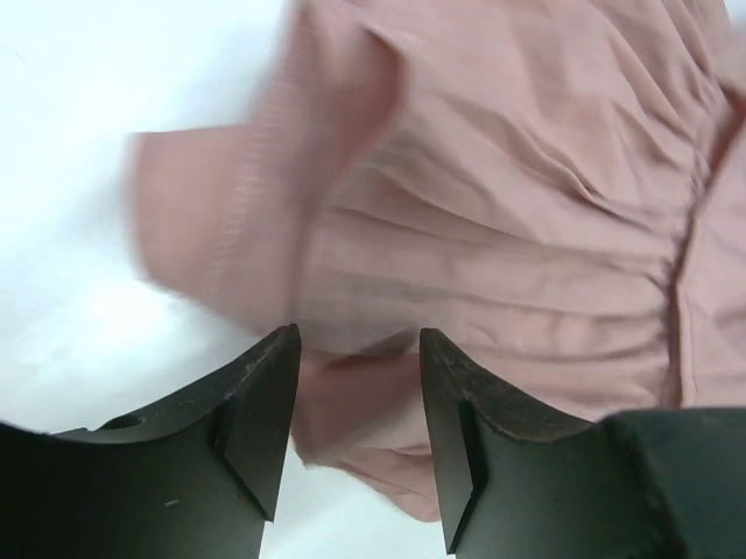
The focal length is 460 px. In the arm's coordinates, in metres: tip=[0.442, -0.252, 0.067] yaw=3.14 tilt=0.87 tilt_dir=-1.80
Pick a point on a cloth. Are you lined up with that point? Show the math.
Cloth: pixel (511, 175)
Going straight down, the gripper lands at: (344, 325)
Error right in the image ~ 0.069 m
Error up in the image ~ 0.058 m
Image right, in the arm's axes = (cos(yaw), sin(yaw)) = (cos(3.14), sin(3.14)) = (-1.000, 0.002)
Image up, in the arm's axes = (-sin(yaw), cos(yaw)) = (-0.002, -1.000)
Move = error right * image right + error up * image up = 0.069 * (-1.000, 0.002) + 0.058 * (-0.002, -1.000) = (-0.069, -0.058) m
Goal = tip + move = (0.442, -0.252) + (-0.069, -0.058) = (0.373, -0.310) m
Length of the move = sqrt((-0.069)**2 + (-0.058)**2) = 0.090 m
Lined up (within 0.02 m)? 0.090 >= 0.02, so no
